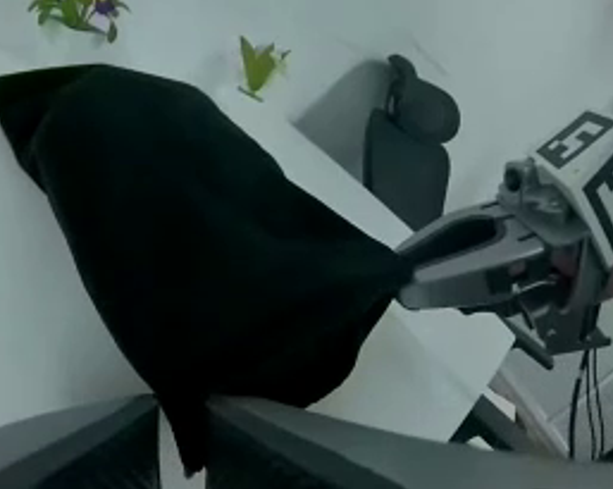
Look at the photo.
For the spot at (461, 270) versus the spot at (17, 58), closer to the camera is the spot at (461, 270).
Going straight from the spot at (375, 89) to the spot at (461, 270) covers 81.7cm.
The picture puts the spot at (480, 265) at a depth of 23.0cm.
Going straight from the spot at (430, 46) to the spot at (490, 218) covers 87.2cm.
